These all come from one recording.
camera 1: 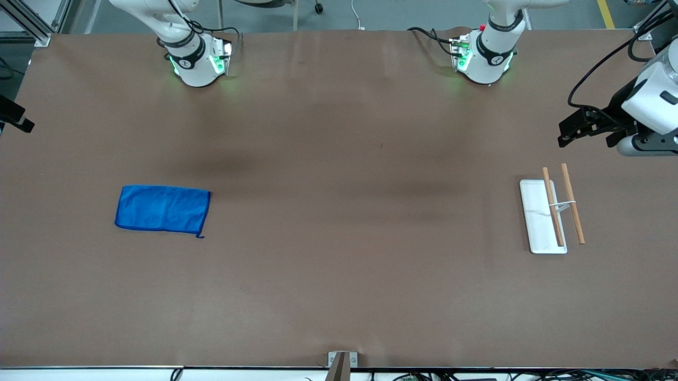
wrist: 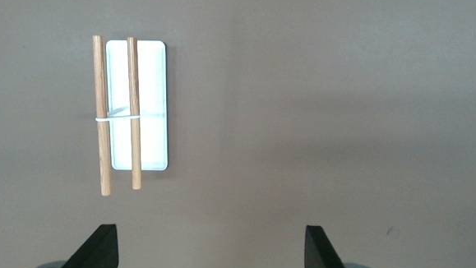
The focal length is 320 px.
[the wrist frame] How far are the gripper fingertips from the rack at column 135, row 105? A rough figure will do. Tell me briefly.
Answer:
Estimated at 37 cm.
